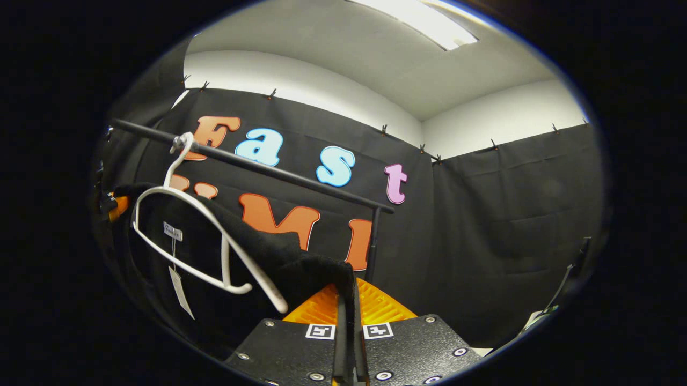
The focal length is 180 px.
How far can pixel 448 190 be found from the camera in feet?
3.74

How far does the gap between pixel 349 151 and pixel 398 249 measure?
749 millimetres

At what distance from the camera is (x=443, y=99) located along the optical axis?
1.92 meters

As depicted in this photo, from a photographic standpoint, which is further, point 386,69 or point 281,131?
point 386,69

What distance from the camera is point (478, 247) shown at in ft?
2.57

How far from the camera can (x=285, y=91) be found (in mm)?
1398

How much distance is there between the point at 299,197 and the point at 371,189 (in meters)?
0.42

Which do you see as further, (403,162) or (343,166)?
(403,162)

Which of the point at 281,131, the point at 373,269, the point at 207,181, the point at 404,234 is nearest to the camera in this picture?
the point at 373,269

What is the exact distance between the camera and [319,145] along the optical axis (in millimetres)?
931

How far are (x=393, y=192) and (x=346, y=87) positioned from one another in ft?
5.94

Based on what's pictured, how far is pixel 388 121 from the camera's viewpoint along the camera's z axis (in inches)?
84.31

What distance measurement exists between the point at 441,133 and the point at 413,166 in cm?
152.5

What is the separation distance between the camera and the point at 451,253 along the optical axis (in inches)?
36.86

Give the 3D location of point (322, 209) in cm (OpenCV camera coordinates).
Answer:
(-11.5, 7.3, 87.6)

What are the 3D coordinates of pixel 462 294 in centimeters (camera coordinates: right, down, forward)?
(74.3, 69.7, 71.2)

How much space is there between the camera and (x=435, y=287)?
2.983 feet

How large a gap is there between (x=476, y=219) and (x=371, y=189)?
2.441ft

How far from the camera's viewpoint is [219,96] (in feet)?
2.30

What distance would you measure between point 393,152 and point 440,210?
605 mm

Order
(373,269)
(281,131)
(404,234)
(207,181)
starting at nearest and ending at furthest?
(373,269) → (207,181) → (281,131) → (404,234)

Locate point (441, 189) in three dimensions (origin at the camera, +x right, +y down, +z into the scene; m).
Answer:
(0.764, -0.066, 1.198)

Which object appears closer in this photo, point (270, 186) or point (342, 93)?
point (270, 186)
